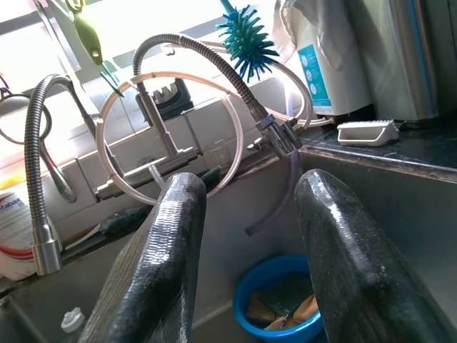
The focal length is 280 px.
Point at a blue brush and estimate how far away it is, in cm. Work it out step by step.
Location: (246, 44)
Endpoints: (224, 47), (263, 27)
Size in the image = √((263 − 224)² + (47 − 27)²) = 44 px
Actual size ≈ 5.2 cm
Depth = focal length × actual size / size in the image = 280 × 5.2 / 44 = 33.1 cm
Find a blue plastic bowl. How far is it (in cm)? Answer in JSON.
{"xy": [280, 266], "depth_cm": 50.8}
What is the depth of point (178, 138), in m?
0.49
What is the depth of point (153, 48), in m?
0.42
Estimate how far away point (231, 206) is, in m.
0.50
